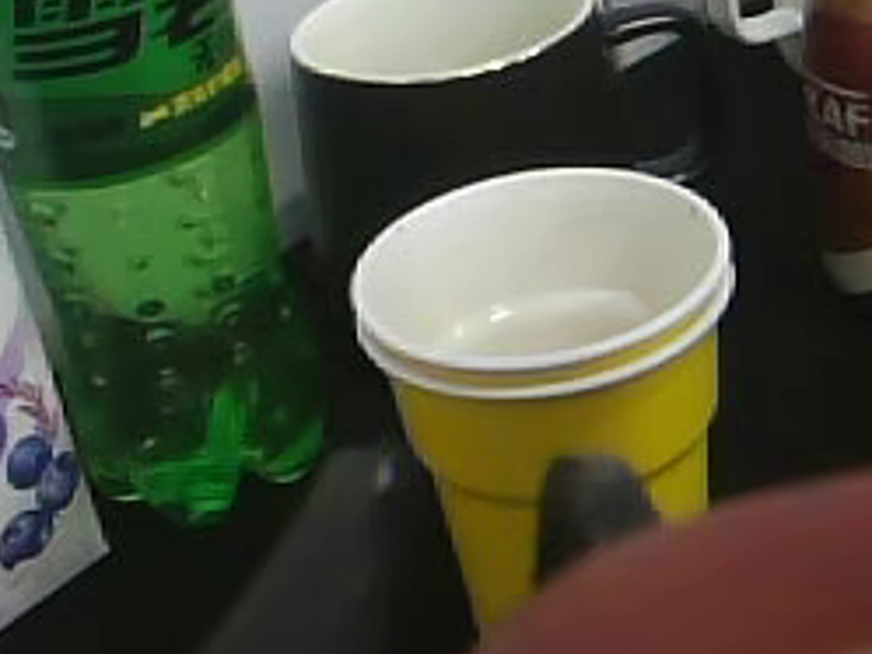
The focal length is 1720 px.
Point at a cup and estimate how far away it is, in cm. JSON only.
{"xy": [541, 313], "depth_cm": 36.2}
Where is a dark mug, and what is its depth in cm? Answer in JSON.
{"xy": [390, 89], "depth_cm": 41.5}
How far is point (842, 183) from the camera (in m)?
0.433
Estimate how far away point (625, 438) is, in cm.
31.0
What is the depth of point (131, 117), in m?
0.366
